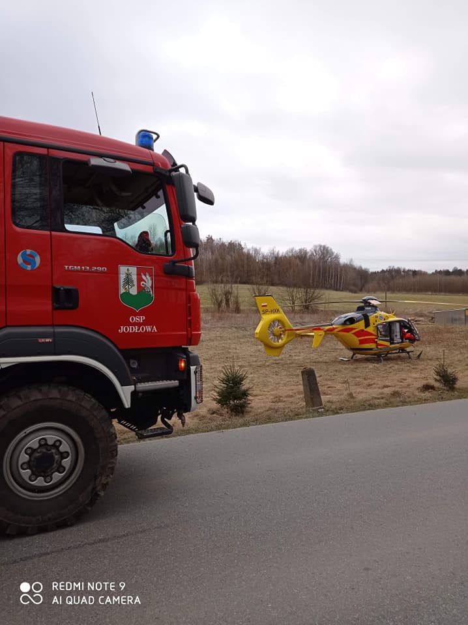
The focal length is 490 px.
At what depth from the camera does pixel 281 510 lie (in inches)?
158

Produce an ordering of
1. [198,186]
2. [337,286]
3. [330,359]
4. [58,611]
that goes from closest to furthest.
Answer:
1. [58,611]
2. [198,186]
3. [330,359]
4. [337,286]

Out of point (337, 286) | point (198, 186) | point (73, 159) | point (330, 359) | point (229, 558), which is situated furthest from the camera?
point (337, 286)

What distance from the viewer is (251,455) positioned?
5.58 meters

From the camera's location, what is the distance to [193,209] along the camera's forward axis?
13.8 ft

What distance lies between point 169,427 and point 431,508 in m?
2.34

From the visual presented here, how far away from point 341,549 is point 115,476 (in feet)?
8.11

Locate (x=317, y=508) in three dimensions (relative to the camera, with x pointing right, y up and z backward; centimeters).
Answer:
(68, -161, -405)

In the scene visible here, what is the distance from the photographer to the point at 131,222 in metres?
4.20

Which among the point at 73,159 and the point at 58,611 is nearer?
the point at 58,611

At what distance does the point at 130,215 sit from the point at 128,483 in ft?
8.33

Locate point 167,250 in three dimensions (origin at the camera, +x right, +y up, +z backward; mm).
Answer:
(-581, 541, -4320)

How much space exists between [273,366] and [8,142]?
1306cm

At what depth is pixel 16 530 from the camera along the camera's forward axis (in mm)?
3529

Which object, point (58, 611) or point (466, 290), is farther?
point (466, 290)

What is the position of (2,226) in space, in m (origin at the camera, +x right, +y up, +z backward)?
(-1.65, 0.62, -3.52)

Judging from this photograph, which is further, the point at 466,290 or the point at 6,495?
the point at 466,290

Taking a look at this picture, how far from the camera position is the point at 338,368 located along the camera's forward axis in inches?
596

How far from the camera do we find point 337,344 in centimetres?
2242

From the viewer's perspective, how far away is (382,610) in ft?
8.90

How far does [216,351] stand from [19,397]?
16.6 meters

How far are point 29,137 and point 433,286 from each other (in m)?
80.0

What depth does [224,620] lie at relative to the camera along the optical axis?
8.63ft
